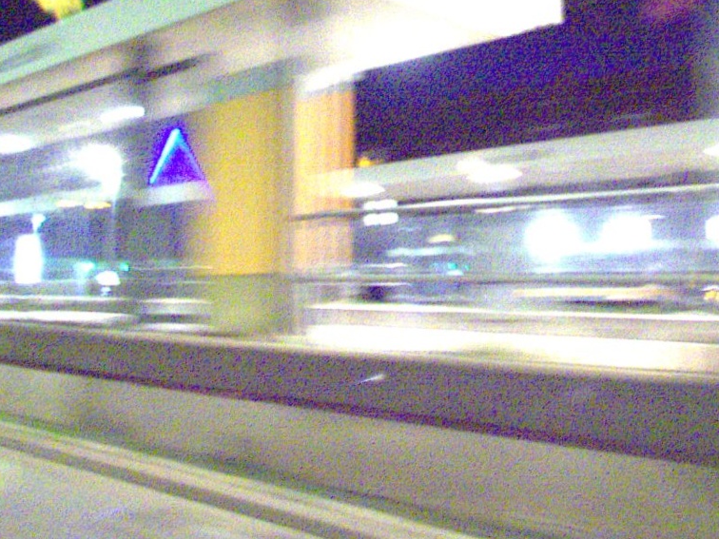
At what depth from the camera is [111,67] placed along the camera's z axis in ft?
32.2

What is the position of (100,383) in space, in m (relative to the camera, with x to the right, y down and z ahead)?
(-2.20, 0.95, 8.58)

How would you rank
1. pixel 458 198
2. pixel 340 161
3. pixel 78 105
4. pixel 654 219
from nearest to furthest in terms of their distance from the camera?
pixel 458 198 → pixel 78 105 → pixel 654 219 → pixel 340 161

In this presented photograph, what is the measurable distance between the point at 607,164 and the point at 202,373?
10.8 metres

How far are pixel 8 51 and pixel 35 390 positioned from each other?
346 cm

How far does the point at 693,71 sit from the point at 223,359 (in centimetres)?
4000

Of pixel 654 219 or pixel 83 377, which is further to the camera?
pixel 654 219

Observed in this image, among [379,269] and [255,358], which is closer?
[379,269]

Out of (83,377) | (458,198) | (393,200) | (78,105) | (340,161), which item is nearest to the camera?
(458,198)

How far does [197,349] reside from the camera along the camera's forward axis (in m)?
7.25

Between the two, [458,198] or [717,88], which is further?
[717,88]

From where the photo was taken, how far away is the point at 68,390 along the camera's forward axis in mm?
9011

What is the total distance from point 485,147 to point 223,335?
35.1ft

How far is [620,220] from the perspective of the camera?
131 ft

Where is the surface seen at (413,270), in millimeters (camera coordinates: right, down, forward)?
(346, 3, 5918)

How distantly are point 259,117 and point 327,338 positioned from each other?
188 cm

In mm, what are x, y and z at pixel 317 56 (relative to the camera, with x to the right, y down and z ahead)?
(-287, -1513, 6990)

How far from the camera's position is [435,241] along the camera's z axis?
5.71 m

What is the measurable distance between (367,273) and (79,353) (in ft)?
11.4

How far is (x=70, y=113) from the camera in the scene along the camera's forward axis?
12.4 metres

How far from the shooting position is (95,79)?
9.42m

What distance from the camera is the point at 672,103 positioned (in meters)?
38.7

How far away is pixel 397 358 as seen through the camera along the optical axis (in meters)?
5.71
